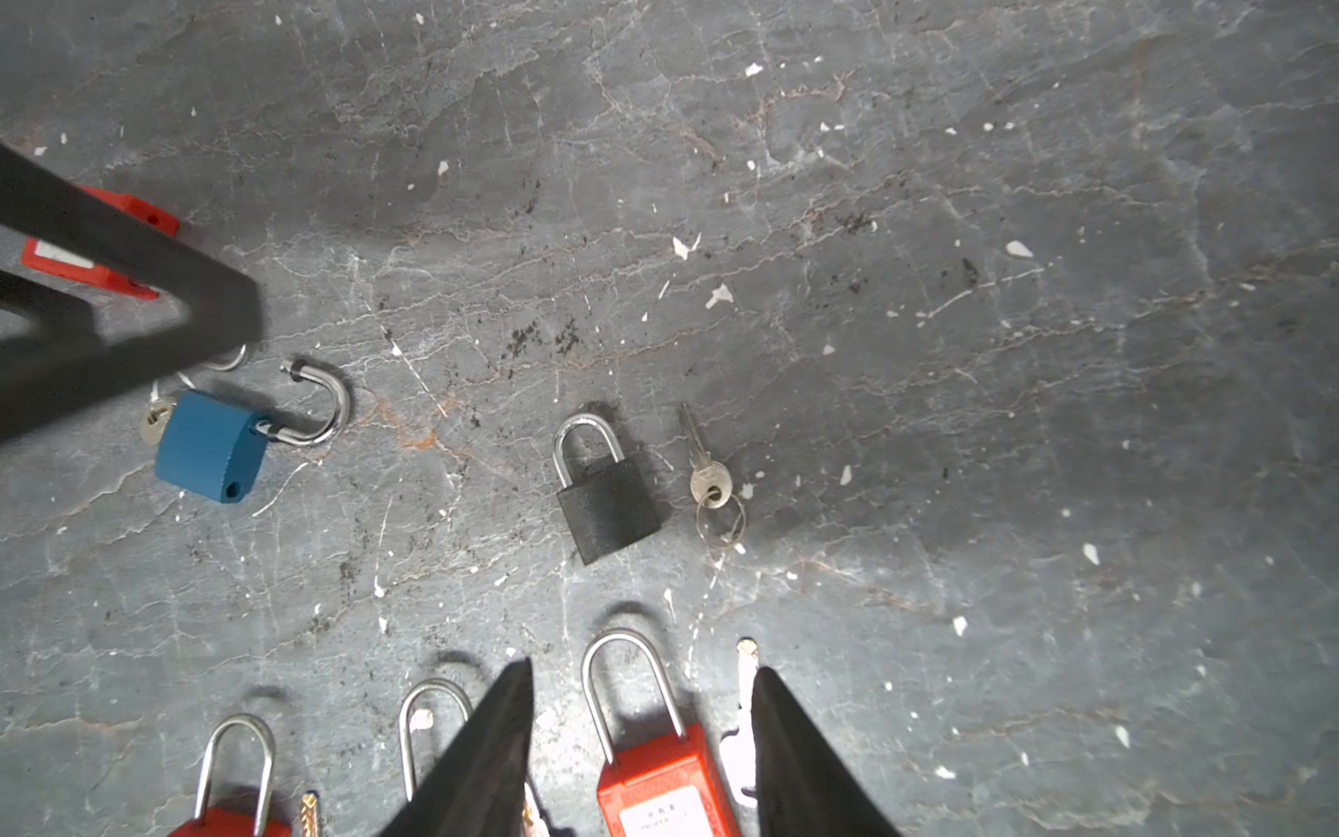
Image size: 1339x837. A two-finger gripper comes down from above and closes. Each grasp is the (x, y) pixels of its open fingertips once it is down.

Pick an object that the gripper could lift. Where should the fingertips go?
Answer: [[538, 511], [663, 449]]

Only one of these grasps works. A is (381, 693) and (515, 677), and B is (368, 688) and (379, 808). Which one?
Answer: A

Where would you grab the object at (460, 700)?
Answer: [[444, 727], [452, 641]]

